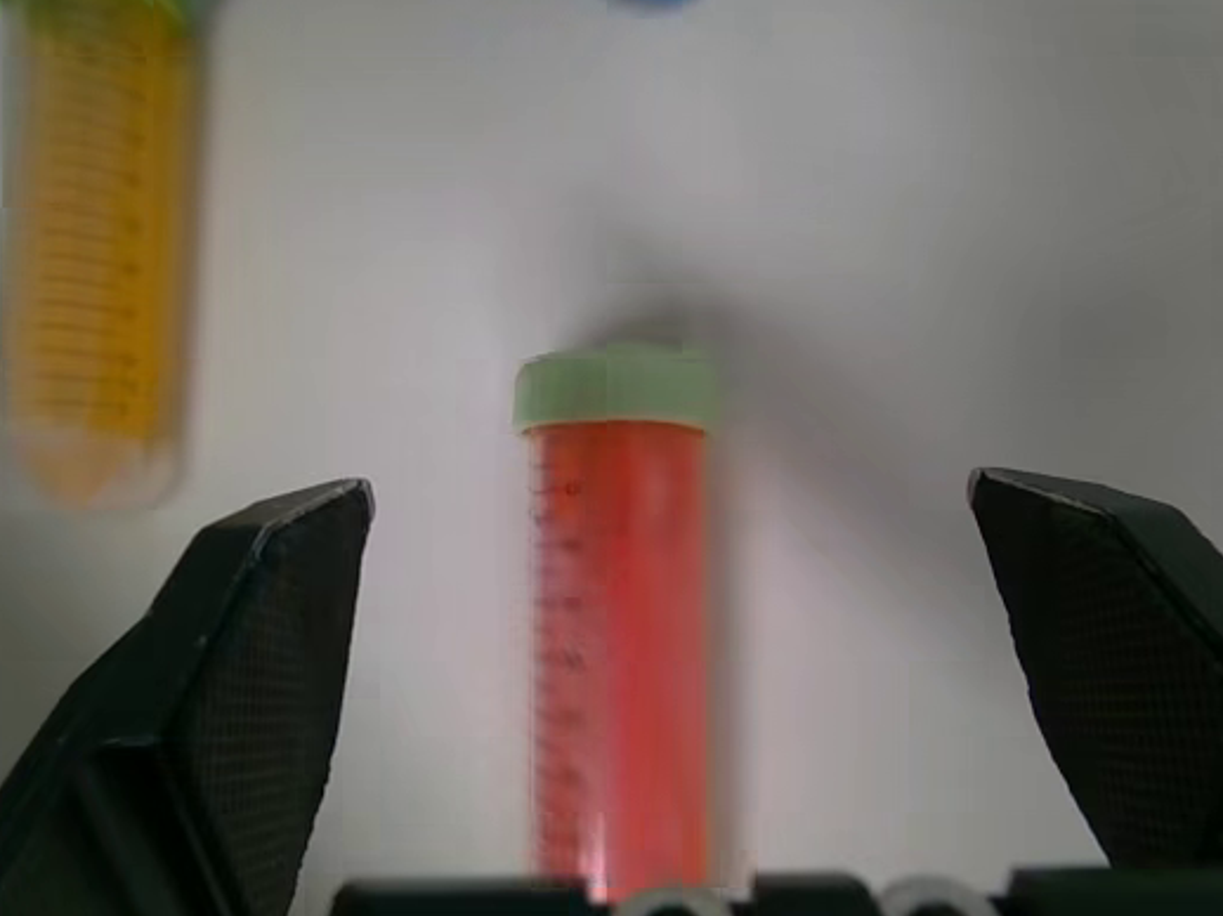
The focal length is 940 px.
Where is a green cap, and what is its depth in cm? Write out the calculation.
Position in the image: (615, 383)
Edges: (515, 389), (713, 386)
Apparent size = sqrt((713 - 515)**2 + (389 - 386)**2) = 198 px
True size ~ 3.4 cm
Depth = focal length * true size / apparent size = 940 * 3.4 / 198 = 16.1 cm
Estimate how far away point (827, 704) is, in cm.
16.1
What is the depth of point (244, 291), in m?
0.19
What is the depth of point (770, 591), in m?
0.17
